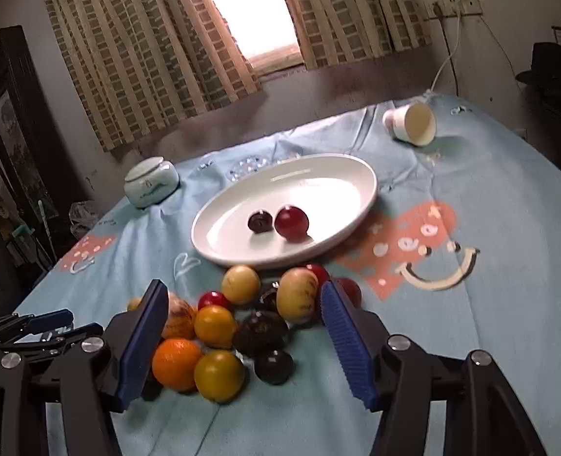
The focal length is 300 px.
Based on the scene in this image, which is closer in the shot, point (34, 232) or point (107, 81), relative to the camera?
point (107, 81)

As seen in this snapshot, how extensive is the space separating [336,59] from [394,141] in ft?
1.97

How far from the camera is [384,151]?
0.47 metres

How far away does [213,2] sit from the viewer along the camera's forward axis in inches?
34.53

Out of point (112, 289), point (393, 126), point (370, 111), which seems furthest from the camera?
point (370, 111)

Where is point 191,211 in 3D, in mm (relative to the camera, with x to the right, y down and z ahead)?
(-160, -29, 527)

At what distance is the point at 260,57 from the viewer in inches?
41.18

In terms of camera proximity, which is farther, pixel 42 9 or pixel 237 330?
pixel 42 9

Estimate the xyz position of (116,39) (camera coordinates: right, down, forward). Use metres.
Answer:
(-0.728, -0.855, 1.014)

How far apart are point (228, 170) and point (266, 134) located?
666mm

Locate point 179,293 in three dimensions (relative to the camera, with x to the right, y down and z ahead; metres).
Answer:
(-0.119, 0.080, 0.339)

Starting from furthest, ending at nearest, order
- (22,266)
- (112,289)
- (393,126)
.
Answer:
(22,266), (393,126), (112,289)

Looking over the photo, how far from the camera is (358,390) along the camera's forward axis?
0.255 ft

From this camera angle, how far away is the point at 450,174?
339 mm

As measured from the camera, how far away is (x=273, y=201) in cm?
45.6

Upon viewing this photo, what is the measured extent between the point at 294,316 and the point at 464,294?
0.463 feet

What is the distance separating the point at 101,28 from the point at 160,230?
3.857 feet

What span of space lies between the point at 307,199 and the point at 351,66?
0.85 meters

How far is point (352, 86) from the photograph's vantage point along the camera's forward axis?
3.441 feet

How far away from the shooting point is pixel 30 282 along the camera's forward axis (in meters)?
2.02

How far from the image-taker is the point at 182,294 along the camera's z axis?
335mm

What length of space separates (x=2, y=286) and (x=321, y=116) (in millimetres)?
2327
